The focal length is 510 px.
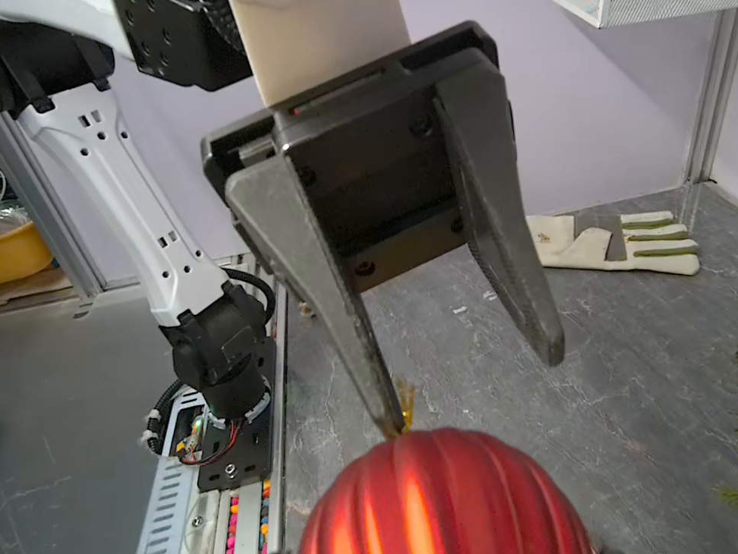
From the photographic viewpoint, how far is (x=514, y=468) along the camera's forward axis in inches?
3.22

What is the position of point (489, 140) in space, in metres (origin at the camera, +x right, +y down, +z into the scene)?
(0.035, -0.036, 0.142)

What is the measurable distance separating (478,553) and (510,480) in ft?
0.043

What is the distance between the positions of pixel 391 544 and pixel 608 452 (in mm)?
473

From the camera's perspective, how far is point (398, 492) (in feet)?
0.258

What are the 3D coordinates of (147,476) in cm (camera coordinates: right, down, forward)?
(-22.7, 19.6, 56.2)

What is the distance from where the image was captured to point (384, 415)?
13.6 centimetres

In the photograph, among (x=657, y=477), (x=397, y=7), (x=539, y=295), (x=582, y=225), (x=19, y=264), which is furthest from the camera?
(x=19, y=264)

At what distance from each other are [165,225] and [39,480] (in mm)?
313

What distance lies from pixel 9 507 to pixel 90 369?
0.182 meters

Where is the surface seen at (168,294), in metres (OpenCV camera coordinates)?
(-0.178, 0.016, 0.493)

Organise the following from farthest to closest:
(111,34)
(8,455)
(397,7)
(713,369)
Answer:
(8,455) > (713,369) > (111,34) > (397,7)

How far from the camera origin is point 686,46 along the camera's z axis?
2.436ft

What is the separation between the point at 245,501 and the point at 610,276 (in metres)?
0.519

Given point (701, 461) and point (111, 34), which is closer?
point (111, 34)

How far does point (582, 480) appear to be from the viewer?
17.76 inches

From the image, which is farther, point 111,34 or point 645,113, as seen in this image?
point 645,113

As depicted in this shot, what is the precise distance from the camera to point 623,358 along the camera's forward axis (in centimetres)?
55.2

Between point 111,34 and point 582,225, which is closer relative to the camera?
point 111,34

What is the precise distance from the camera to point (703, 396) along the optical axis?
0.492 metres

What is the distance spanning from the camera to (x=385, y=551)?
0.241 feet

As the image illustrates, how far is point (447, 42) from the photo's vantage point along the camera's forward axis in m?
0.162

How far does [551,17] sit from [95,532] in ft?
2.600
